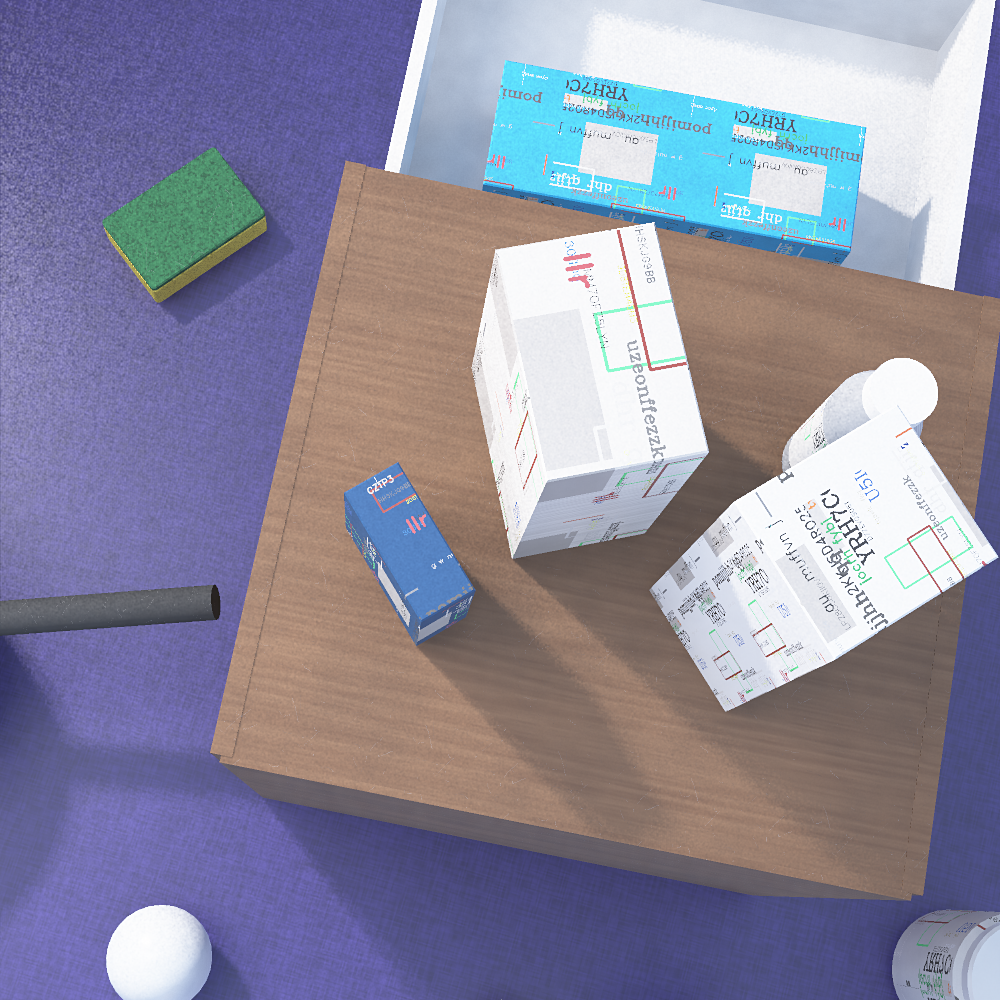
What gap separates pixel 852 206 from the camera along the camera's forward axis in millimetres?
973

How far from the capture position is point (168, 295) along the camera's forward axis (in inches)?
49.51

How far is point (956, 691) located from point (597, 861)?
0.961ft

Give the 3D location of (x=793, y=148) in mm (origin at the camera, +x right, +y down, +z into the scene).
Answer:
(163, -195, 977)

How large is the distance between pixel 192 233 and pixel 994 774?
0.68 m

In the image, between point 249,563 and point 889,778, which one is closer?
point 889,778

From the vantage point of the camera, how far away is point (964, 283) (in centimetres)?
130.9

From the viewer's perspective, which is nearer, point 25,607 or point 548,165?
point 548,165

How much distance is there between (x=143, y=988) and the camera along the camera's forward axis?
1103mm

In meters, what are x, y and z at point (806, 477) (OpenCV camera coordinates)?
(0.118, -0.009, 0.678)

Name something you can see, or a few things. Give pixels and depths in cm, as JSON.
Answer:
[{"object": "box", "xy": [677, 161], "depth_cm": 97.1}]

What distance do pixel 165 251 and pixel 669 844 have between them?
601mm

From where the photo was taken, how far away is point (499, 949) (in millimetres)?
1183

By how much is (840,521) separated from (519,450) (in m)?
0.16

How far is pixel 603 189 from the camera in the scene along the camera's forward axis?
3.163 ft

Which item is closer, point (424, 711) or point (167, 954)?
point (424, 711)

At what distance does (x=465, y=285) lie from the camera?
2.969 feet

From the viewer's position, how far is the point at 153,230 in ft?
4.06
